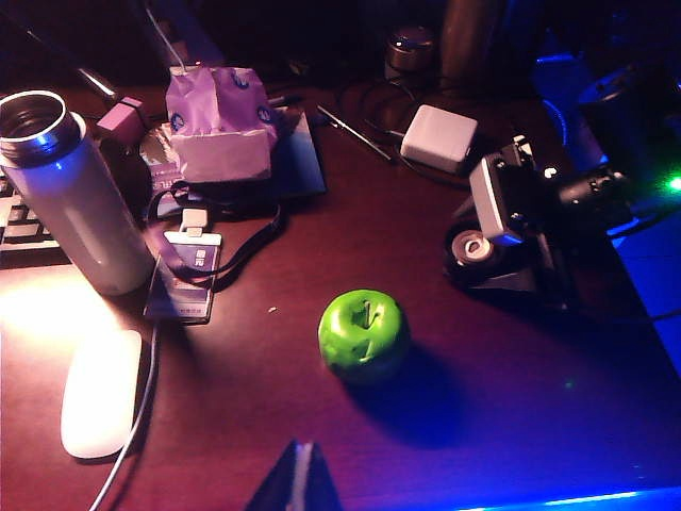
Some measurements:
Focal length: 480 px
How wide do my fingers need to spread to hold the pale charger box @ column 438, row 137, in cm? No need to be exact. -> approx. 8 cm
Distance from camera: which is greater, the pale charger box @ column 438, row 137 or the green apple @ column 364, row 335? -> the pale charger box
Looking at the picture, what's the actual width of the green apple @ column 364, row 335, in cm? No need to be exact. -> approx. 8 cm
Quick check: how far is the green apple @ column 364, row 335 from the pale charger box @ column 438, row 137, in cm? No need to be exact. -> approx. 31 cm
